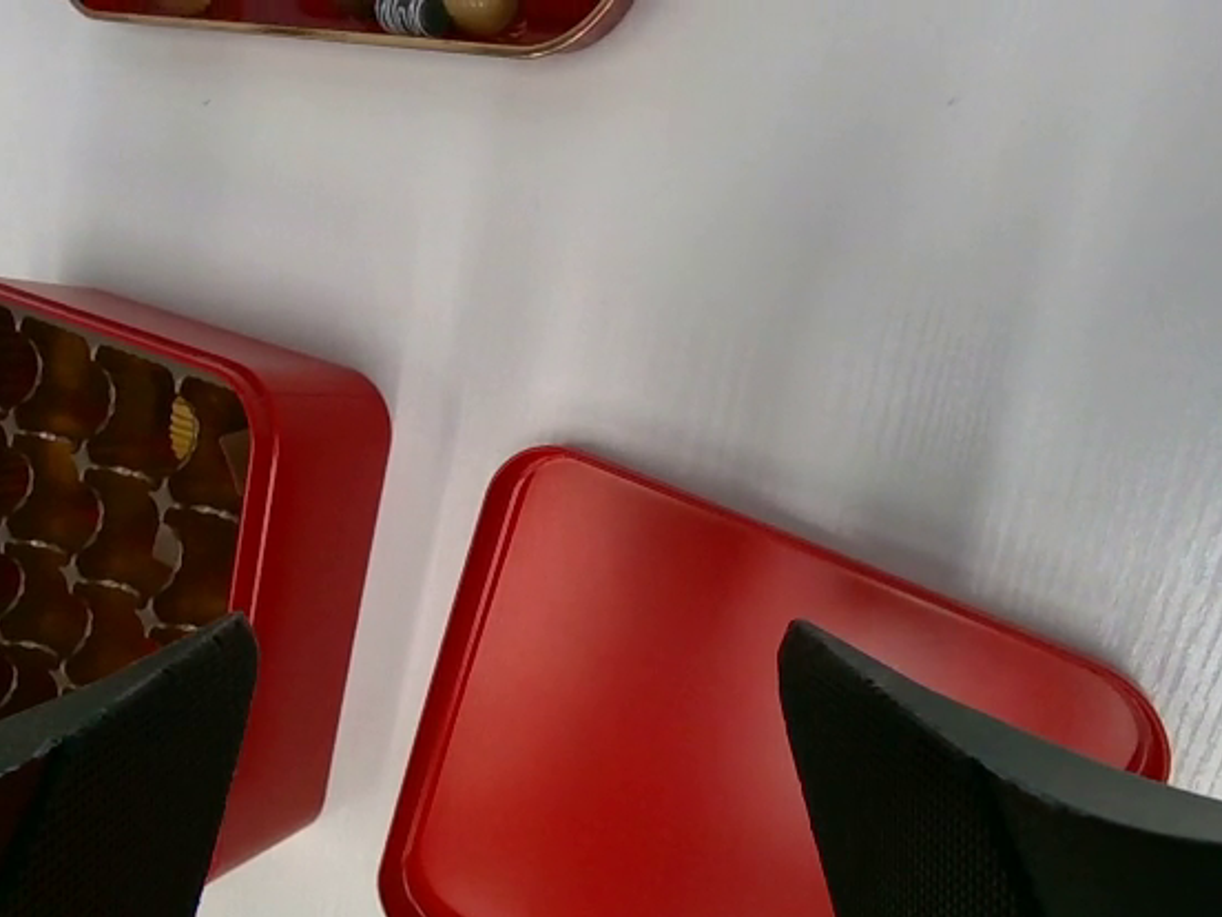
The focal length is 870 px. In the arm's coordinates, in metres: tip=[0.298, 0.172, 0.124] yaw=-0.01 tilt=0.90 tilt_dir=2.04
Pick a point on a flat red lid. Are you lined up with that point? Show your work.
Flat red lid: at (771, 756)
Going straight down, the gripper lands at: (713, 562)
Offset right in the picture ≈ 0.019 m
Offset up in the picture ≈ -0.054 m
Picture right, in the arm's axes = (cos(yaw), sin(yaw)) = (cos(-0.01), sin(-0.01)) = (1.000, -0.010)
Picture up, in the arm's axes = (-sin(yaw), cos(yaw)) = (0.010, 1.000)
Move = offset right · picture right + offset up · picture up = 0.019 · (1.000, -0.010) + (-0.054) · (0.010, 1.000) = (0.018, -0.054) m
Goal = tip + move = (0.298, 0.172) + (0.018, -0.054) = (0.316, 0.118) m
Length of the move = √(0.018² + (-0.054)²) = 0.057 m
Lined up (within 0.02 m)? 0.057 ≥ 0.02, so no
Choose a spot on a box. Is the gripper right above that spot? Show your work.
Box: at (317, 557)
Going straight down, the gripper lands at: (713, 562)
Offset right in the picture ≈ -0.122 m
Offset up in the picture ≈ -0.004 m
Picture right, in the arm's axes = (cos(yaw), sin(yaw)) = (cos(-0.01), sin(-0.01)) = (1.000, -0.010)
Picture up, in the arm's axes = (-sin(yaw), cos(yaw)) = (0.010, 1.000)
Move = offset right · picture right + offset up · picture up = -0.122 · (1.000, -0.010) + (-0.004) · (0.010, 1.000) = (-0.122, -0.003) m
Goal = tip + move = (0.298, 0.172) + (-0.122, -0.003) = (0.176, 0.169) m
Length of the move = √((-0.122)² + (-0.003)²) = 0.122 m
Lined up (within 0.02 m)? 0.122 ≥ 0.02, so no
